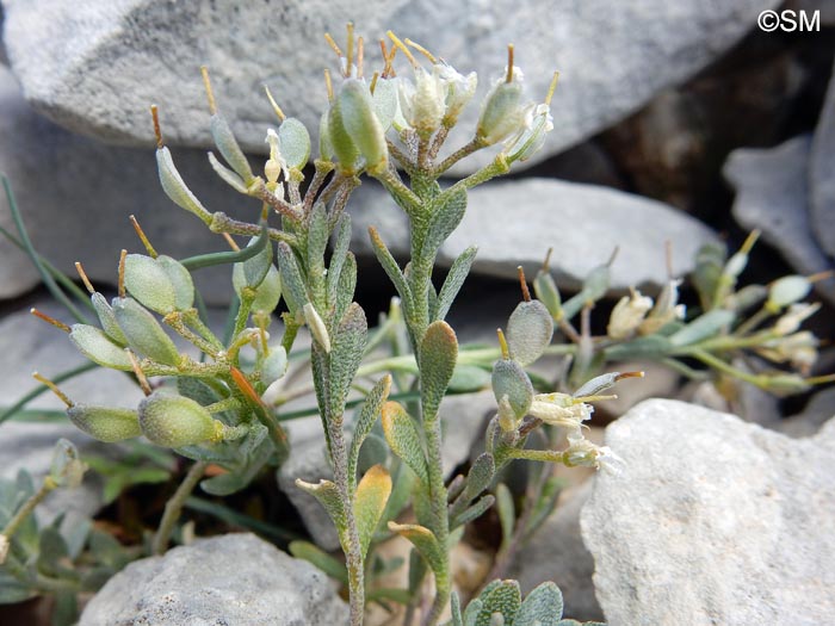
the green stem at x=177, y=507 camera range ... 11.6 centimetres
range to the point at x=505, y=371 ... 9.4 centimetres
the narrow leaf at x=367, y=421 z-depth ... 9.7 centimetres
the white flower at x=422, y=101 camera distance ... 9.0 centimetres
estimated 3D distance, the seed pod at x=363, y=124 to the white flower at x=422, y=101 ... 0.6 centimetres
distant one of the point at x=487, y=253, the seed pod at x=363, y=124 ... The point at x=487, y=253
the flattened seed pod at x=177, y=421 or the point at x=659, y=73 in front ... The flattened seed pod at x=177, y=421
